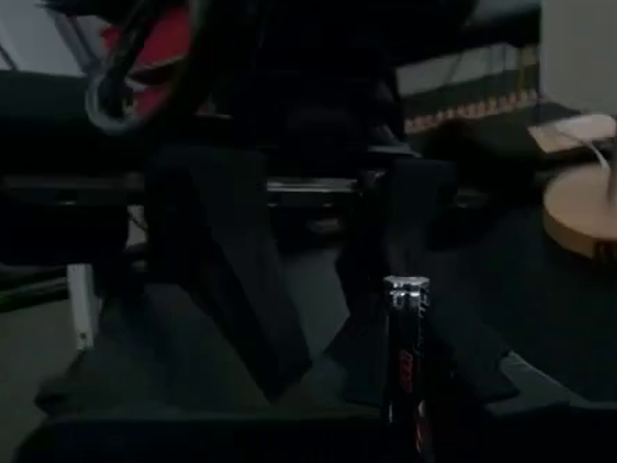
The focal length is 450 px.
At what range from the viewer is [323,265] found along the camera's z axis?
1.914 feet

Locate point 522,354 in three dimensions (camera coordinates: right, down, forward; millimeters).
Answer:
(197, 113, 399)

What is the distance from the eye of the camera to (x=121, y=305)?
2.089 feet

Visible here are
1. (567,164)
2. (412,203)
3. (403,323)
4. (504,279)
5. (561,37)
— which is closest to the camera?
(403,323)

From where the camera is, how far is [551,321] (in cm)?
41.8

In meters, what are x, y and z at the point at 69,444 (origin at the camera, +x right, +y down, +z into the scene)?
(-0.019, 0.017, 0.037)

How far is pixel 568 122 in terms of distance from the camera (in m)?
0.675

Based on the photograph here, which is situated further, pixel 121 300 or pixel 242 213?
pixel 121 300

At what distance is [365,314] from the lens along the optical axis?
92 mm

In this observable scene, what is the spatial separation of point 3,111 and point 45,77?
17 mm

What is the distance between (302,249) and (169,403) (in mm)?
250

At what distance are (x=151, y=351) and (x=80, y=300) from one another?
0.132 metres

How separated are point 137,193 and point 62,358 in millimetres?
535

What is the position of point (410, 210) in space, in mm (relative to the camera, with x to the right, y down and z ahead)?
(35, -7, 152)

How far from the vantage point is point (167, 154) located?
12.3 cm

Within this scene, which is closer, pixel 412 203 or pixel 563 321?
pixel 412 203

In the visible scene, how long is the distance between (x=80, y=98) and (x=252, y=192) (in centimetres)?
5.1

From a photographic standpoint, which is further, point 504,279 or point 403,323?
point 504,279

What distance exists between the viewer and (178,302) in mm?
606

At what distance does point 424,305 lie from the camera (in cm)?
9.0

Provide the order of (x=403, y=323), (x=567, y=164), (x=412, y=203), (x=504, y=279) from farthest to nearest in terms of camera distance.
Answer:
(x=567, y=164), (x=504, y=279), (x=412, y=203), (x=403, y=323)

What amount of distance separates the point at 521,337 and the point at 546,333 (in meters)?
0.023

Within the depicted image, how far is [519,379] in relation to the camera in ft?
0.204
